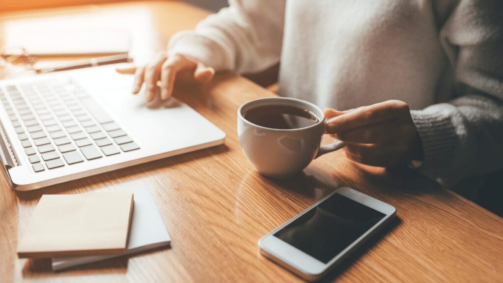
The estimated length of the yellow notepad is 88 mm.
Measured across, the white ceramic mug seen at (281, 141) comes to 96 mm.
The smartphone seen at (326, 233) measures 50 mm across.
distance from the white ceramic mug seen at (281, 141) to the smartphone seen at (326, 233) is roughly 91 mm
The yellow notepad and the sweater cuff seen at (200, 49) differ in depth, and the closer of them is the yellow notepad.
